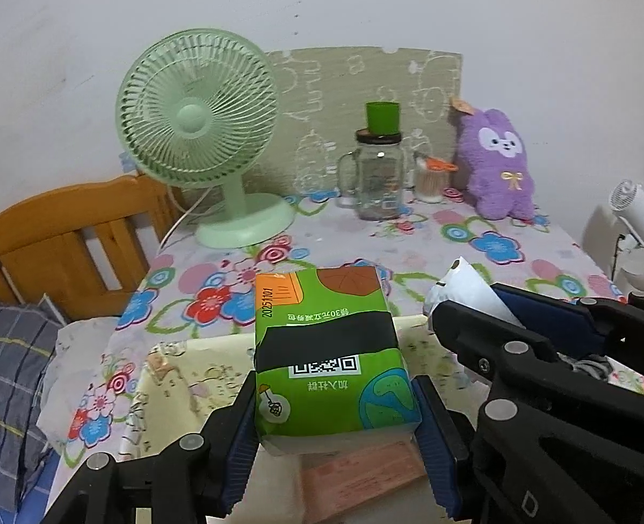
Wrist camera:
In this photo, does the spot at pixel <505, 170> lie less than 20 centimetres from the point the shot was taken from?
no
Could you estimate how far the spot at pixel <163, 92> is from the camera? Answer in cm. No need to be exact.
32 centimetres
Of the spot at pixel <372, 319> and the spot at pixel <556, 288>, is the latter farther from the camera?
yes
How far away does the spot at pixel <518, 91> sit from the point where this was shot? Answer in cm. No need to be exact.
52 centimetres
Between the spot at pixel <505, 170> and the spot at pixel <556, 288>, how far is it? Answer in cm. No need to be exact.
23 centimetres
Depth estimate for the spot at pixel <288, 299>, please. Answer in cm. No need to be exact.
13 centimetres
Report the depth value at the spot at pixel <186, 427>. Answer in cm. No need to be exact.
20 centimetres
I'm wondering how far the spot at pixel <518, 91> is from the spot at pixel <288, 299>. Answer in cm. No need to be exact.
67 centimetres
